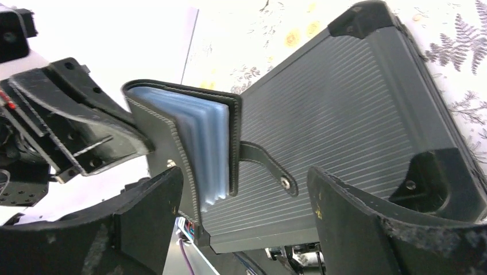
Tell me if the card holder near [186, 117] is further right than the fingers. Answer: Nope
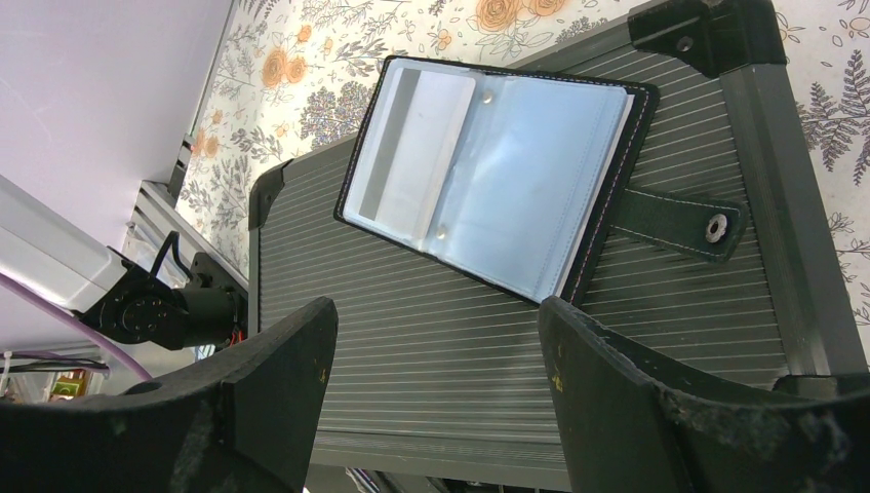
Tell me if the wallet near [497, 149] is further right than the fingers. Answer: Yep
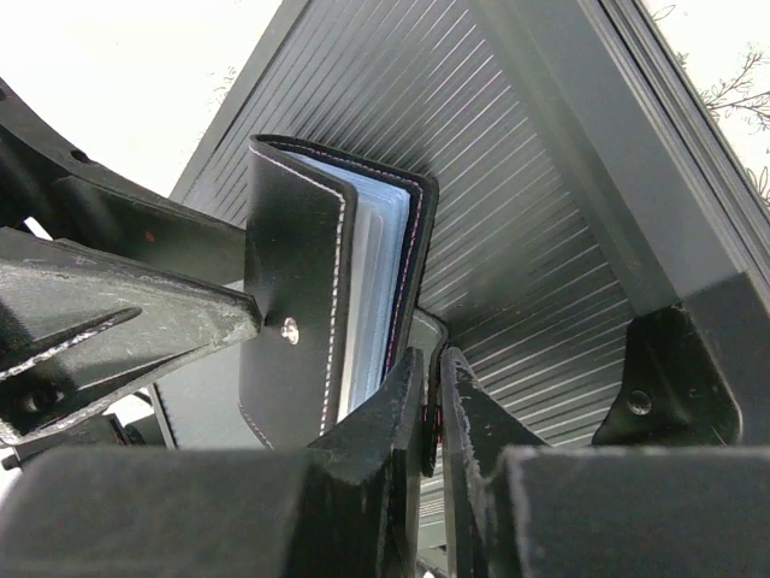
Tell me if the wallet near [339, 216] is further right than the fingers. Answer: Nope
